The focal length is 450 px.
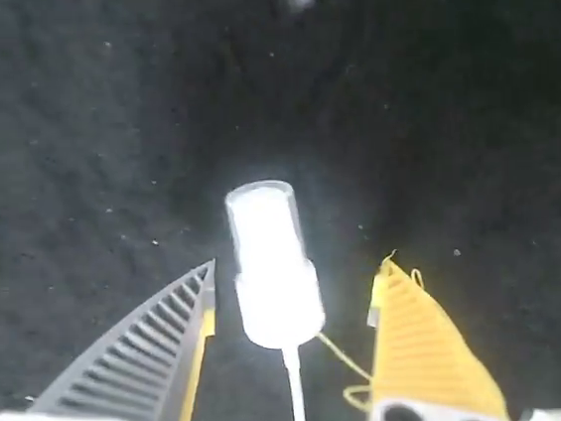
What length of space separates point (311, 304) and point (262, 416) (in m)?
0.07

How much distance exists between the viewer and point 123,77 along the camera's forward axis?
110 mm

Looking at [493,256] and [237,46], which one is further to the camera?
[493,256]

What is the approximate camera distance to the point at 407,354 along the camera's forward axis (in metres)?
0.09

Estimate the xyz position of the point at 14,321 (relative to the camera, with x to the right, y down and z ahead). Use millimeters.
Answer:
(-83, 34, 138)

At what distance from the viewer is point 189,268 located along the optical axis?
0.441 feet

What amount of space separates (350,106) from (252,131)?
26mm

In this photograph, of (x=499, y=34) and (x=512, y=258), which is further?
(x=512, y=258)

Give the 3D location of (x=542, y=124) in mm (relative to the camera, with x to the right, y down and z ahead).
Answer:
(70, -23, 123)

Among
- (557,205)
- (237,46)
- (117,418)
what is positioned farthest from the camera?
(557,205)

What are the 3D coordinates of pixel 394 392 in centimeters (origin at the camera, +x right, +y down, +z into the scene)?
(2.1, 3.3, 8.2)

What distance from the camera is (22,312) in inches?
5.40

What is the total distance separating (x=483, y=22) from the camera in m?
0.11

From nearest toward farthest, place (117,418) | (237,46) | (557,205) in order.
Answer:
1. (117,418)
2. (237,46)
3. (557,205)

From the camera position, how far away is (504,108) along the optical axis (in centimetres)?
12.0

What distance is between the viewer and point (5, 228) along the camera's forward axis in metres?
0.12

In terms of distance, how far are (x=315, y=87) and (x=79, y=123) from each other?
60mm

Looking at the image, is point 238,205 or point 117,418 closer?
point 117,418

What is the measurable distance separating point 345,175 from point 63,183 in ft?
0.25

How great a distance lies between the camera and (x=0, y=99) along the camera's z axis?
110 mm

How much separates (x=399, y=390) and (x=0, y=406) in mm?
142

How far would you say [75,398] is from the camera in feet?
0.26
